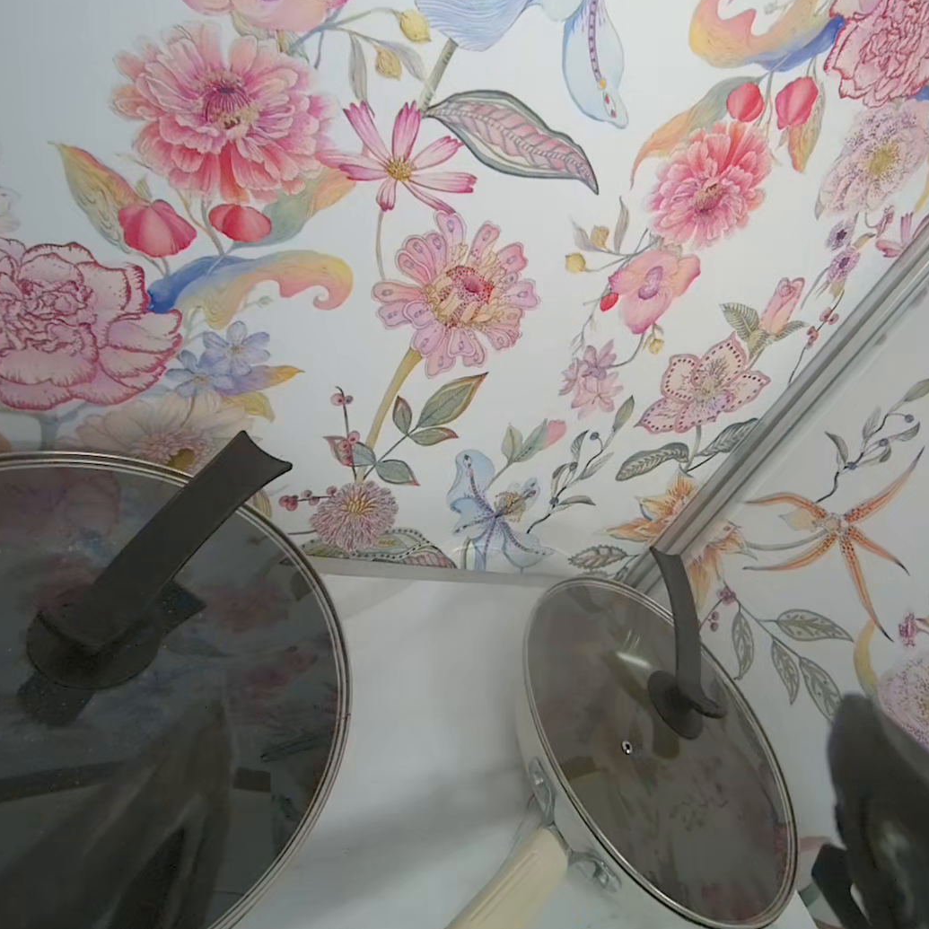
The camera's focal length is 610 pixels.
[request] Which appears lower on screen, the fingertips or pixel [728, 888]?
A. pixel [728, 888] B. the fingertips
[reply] A
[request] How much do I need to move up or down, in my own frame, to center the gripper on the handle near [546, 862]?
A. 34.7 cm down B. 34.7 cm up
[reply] A
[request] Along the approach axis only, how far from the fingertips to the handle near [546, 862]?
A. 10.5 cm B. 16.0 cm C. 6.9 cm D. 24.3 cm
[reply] B
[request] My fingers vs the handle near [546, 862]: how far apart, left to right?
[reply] 0.7 cm to the right
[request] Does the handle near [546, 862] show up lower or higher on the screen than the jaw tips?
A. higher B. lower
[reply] B
